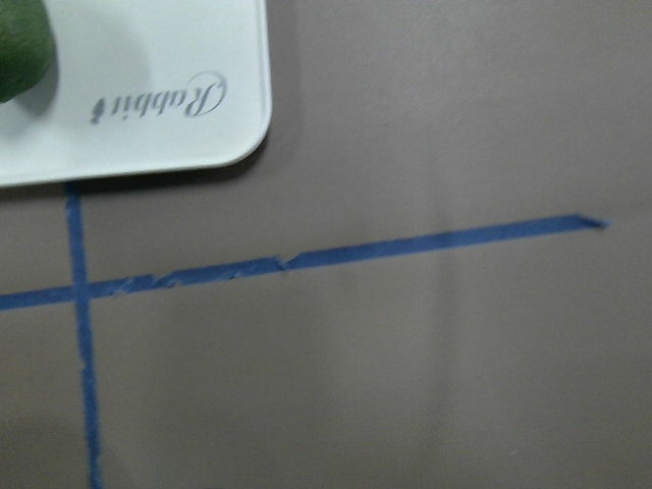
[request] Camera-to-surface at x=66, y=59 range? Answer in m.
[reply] The distance from the camera to the surface at x=66, y=59 is 0.303 metres.
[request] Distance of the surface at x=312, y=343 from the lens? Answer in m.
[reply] The estimated depth of the surface at x=312, y=343 from the camera is 0.295 metres.
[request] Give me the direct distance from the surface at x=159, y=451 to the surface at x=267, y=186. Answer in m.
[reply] distance from the surface at x=159, y=451 to the surface at x=267, y=186 is roughly 0.180 metres
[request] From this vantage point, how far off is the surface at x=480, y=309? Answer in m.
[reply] The surface at x=480, y=309 is at a depth of 0.292 metres.
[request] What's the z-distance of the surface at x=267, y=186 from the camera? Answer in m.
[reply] The camera is separated from the surface at x=267, y=186 by 0.300 metres.
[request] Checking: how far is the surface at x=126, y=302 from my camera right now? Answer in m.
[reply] Seen from the camera, the surface at x=126, y=302 lies at a depth of 0.300 metres.
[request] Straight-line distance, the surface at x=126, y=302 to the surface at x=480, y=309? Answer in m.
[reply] distance from the surface at x=126, y=302 to the surface at x=480, y=309 is roughly 0.223 metres
